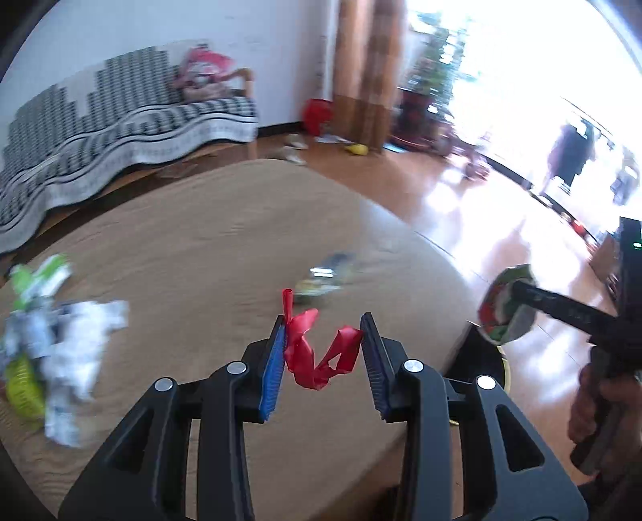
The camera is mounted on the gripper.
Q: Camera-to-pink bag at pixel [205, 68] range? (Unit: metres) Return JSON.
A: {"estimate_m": 0.97}
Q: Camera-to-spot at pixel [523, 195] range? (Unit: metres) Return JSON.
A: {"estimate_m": 1.95}
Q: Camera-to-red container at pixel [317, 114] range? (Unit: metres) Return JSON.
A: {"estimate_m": 1.99}
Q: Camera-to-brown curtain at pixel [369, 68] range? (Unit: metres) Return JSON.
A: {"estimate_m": 1.47}
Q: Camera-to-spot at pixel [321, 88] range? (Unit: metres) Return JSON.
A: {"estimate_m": 1.97}
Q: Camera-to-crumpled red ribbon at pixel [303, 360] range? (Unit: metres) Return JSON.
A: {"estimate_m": 0.11}
